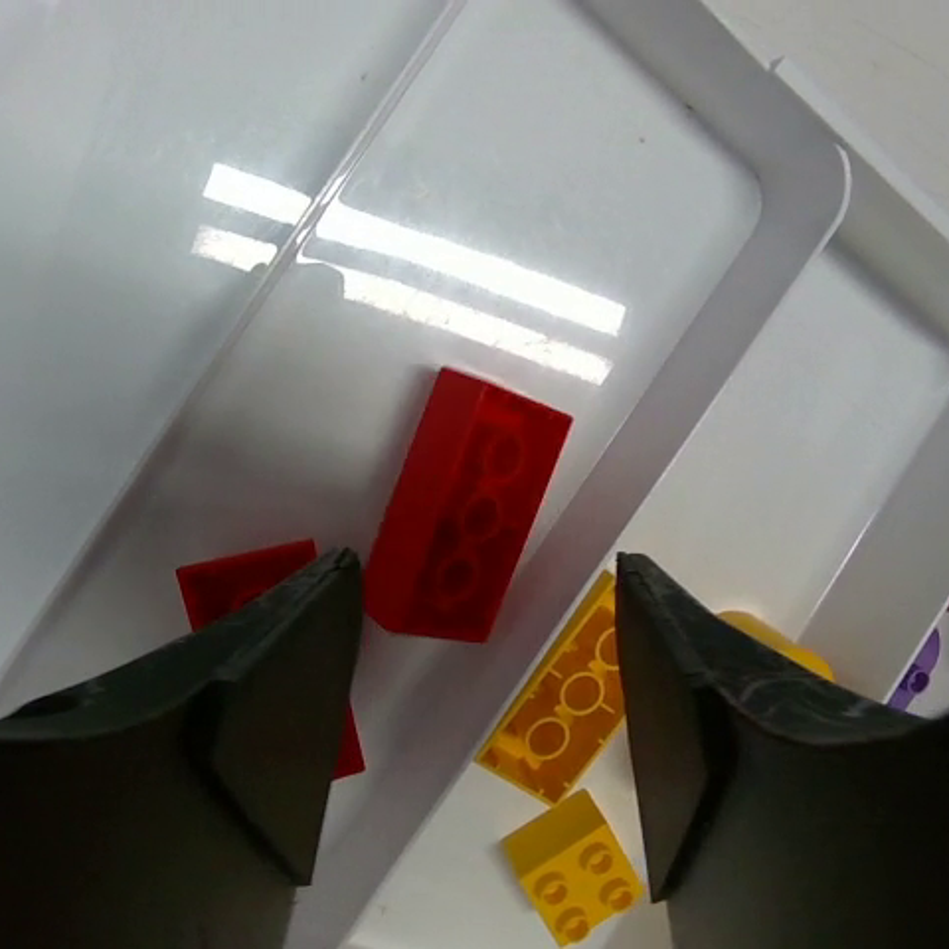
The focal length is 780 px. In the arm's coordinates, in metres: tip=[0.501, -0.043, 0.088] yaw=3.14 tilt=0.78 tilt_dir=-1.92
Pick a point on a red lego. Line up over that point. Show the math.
Red lego: at (485, 445)
Going straight down, the gripper lands at: (442, 528)
Error right in the image ≈ 0.011 m
Error up in the image ≈ 0.019 m
Image right, in the arm's axes = (cos(yaw), sin(yaw)) = (cos(3.14), sin(3.14)) = (-1.000, 0.002)
Image up, in the arm's axes = (-sin(yaw), cos(yaw)) = (-0.002, -1.000)
Move = error right · image right + error up · image up = 0.011 · (-1.000, 0.002) + 0.019 · (-0.002, -1.000) = (-0.011, -0.019) m
New position = tip + move = (0.501, -0.043) + (-0.011, -0.019) = (0.490, -0.062) m
Distance to move = √((-0.011)² + (-0.019)²) = 0.022 m
Already lined up (within 0.02 m)? 0.022 ≥ 0.02, so no
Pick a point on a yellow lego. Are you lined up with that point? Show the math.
Yellow lego: at (574, 870)
Going straight down, the gripper lands at: (442, 528)
Error right in the image ≈ 0.043 m
Error up in the image ≈ -0.113 m
Image right, in the arm's axes = (cos(yaw), sin(yaw)) = (cos(3.14), sin(3.14)) = (-1.000, 0.002)
Image up, in the arm's axes = (-sin(yaw), cos(yaw)) = (-0.002, -1.000)
Move = error right · image right + error up · image up = 0.043 · (-1.000, 0.002) + (-0.113) · (-0.002, -1.000) = (-0.043, 0.113) m
New position = tip + move = (0.501, -0.043) + (-0.043, 0.113) = (0.458, 0.070) m
Distance to move = √((-0.043)² + 0.113²) = 0.121 m
Lined up (within 0.02 m)? 0.121 ≥ 0.02, so no
